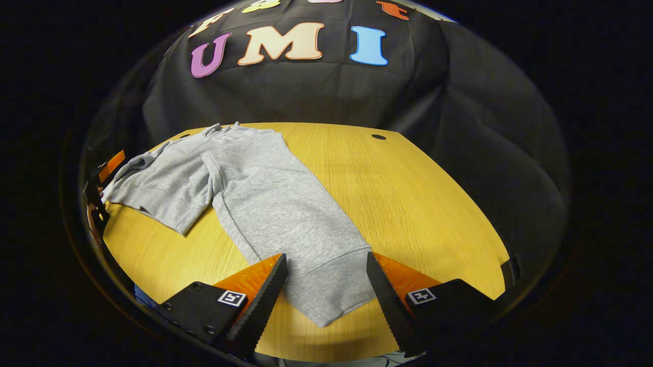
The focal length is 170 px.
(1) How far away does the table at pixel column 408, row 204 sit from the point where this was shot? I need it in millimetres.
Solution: Roughly 248 millimeters from the viewpoint.
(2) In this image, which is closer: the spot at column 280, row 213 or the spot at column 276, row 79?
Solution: That's the spot at column 280, row 213.
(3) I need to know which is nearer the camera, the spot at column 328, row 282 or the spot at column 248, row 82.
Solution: The spot at column 328, row 282, I think.
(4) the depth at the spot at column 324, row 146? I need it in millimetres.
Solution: Close to 425 millimeters.
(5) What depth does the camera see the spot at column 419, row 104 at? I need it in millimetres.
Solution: Estimated at 564 millimeters.
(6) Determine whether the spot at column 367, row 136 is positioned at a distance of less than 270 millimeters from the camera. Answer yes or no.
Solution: no
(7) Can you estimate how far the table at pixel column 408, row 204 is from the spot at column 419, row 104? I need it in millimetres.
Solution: Looks like 628 millimeters.
